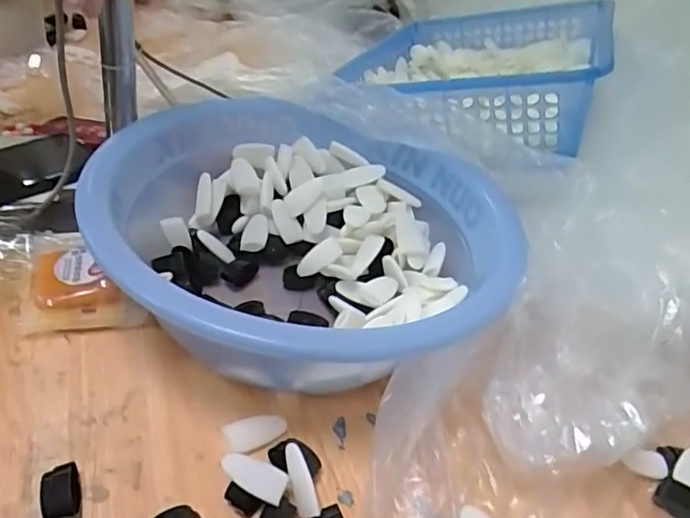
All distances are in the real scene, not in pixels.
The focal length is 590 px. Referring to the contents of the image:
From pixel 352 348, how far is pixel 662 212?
1.194 feet

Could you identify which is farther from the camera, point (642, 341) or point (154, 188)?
point (154, 188)

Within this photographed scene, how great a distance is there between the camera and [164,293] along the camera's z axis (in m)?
0.35

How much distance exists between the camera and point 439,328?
0.38 m

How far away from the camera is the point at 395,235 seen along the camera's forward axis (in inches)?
22.92

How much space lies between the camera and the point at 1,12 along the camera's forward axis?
1.511 feet

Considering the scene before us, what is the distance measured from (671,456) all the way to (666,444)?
0.42 inches

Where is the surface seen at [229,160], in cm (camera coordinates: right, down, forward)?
(-11.9, -10.1, 59.9)

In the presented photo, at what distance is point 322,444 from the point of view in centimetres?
42.0

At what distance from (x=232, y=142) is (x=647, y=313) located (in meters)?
0.40

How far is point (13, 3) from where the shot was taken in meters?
0.46

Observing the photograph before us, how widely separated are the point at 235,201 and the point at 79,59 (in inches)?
17.79

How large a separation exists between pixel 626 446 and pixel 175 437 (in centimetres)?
30.0

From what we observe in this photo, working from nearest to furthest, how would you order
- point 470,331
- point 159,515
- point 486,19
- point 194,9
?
point 159,515
point 470,331
point 486,19
point 194,9

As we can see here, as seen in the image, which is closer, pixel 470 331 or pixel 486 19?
pixel 470 331

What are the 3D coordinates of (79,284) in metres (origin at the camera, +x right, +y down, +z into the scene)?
(-0.207, 0.020, 0.450)

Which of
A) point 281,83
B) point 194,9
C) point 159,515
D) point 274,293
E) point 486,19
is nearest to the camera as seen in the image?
point 159,515

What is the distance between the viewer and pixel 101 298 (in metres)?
0.45

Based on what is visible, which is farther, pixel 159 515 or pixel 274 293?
pixel 274 293

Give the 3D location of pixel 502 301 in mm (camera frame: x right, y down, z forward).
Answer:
(106, 28, 400)

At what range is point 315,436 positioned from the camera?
42.2 centimetres

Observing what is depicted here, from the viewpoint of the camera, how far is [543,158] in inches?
22.71

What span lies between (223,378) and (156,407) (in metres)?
0.05
